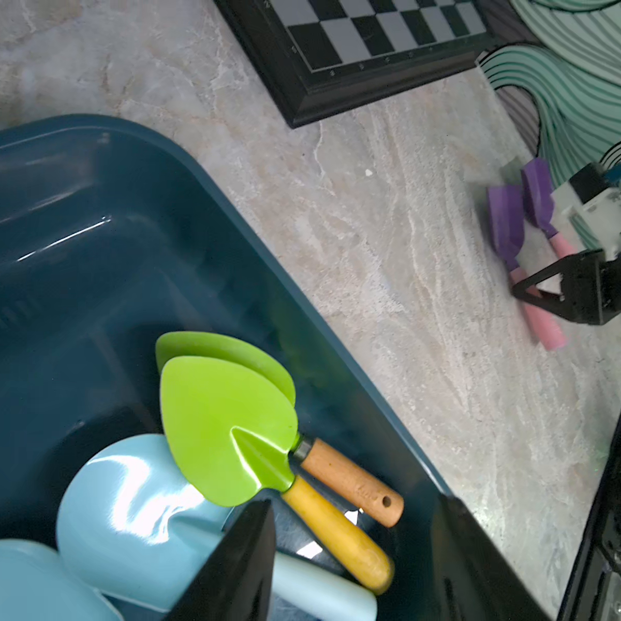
Give the straight-line distance between the green blade at pixel <228, 417> and the tool tip.
(A) 0.143 m (B) 0.086 m
=> A
Q: Based on the wrist camera image, which vertical direction must the end effector shift to point directly at the pale blue shovel at pixel <138, 527>?
(A) up (B) down
=> B
How far to the side of the end effector does the purple shovel at pixel <504, 197> lie?
(A) right: 0.188 m (B) left: 0.188 m
=> A
Which direction along the image's vertical axis must the gripper shift to point at the purple shovel at pixel <504, 197>?
(A) down (B) up
=> B
what's the side-to-side gap from the fingers to the pale blue shovel at pixel <138, 527>
(A) left: 0.117 m (B) right: 0.117 m
=> A
